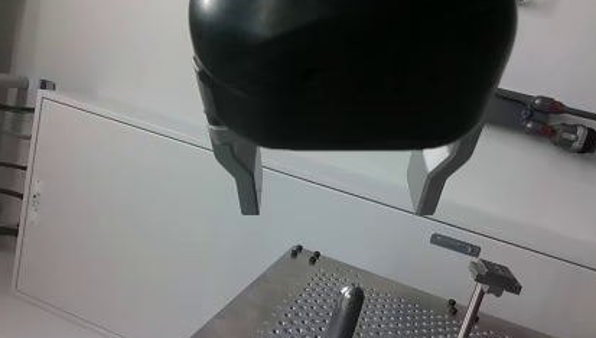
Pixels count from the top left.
- How much farther from the camera is the surface at (143, 97) than the surface at (146, 314)?
- 0.21 m
- How much farther from the camera is the surface at (42, 98) than the round-topped post located at (344, 314)?
- 1.17 m
- How much farther from the camera is the surface at (107, 240) than the surface at (468, 291)?
- 0.27 m
- Length of the straight line joining the surface at (338, 181) and the round-topped post located at (344, 314)?
- 0.99 m
